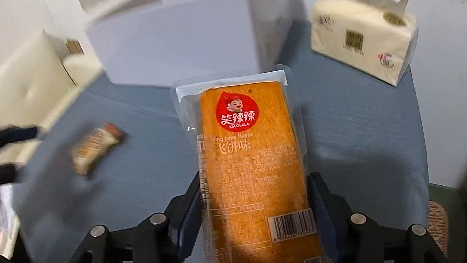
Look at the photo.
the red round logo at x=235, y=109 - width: 2.2cm.
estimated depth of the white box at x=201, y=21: 19.4cm.
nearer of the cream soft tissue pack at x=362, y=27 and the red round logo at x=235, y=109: The red round logo.
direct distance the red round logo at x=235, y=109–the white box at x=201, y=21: 13.5cm.
